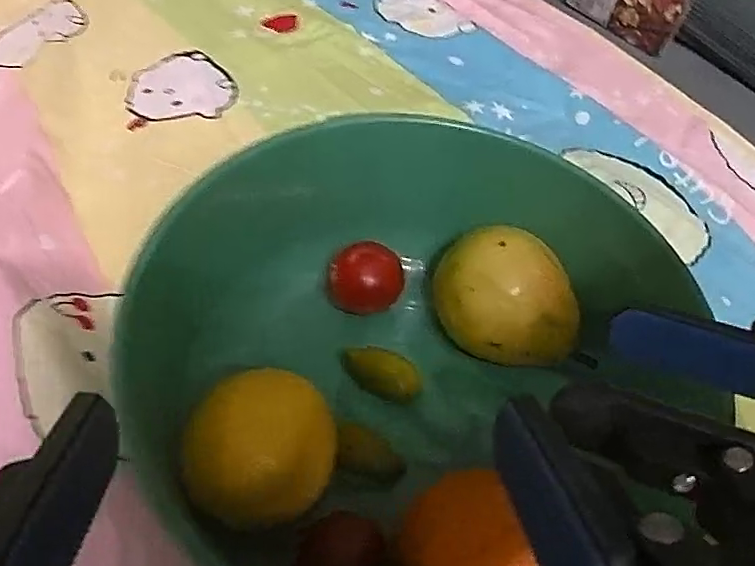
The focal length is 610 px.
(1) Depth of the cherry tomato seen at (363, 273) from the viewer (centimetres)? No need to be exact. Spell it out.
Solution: twenty-six centimetres
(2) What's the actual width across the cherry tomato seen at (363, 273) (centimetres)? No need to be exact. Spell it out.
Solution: three centimetres
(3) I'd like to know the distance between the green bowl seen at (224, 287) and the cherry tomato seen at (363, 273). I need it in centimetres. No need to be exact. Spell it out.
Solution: six centimetres
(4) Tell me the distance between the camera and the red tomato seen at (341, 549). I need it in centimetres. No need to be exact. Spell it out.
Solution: eighteen centimetres
